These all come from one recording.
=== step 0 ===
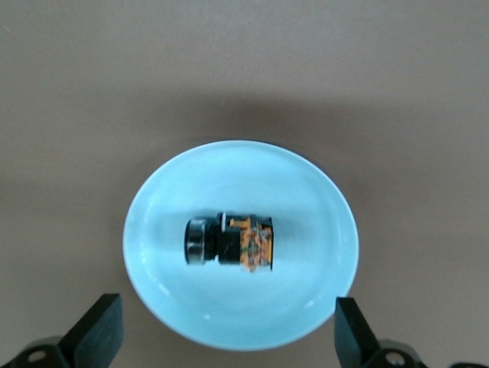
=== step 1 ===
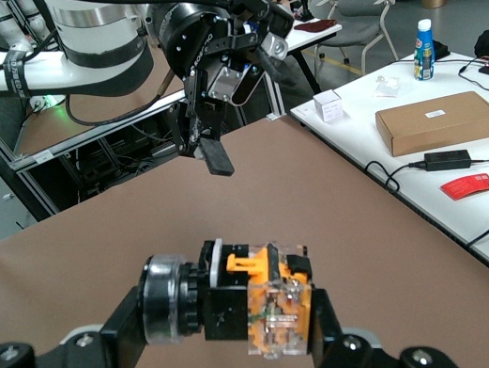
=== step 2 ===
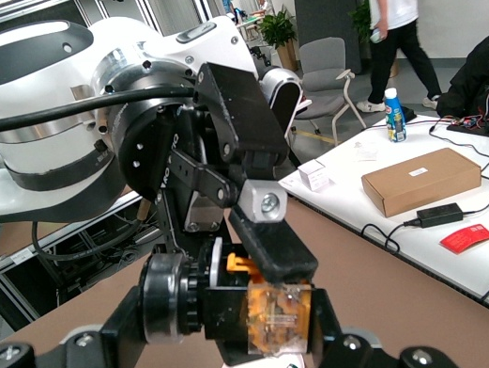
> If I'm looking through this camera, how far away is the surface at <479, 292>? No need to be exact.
75 centimetres.
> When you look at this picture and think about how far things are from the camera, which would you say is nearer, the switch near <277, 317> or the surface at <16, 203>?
The switch near <277, 317>.
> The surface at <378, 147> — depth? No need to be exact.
140 centimetres.
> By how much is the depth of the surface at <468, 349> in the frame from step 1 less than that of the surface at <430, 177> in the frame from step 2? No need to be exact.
42 centimetres.
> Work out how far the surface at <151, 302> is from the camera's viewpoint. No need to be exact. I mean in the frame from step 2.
14 centimetres.
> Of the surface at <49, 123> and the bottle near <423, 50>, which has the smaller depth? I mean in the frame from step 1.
The bottle near <423, 50>.
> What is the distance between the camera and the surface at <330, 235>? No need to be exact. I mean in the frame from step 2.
106 centimetres.
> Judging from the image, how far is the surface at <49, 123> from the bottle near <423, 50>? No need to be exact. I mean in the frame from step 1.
186 centimetres.
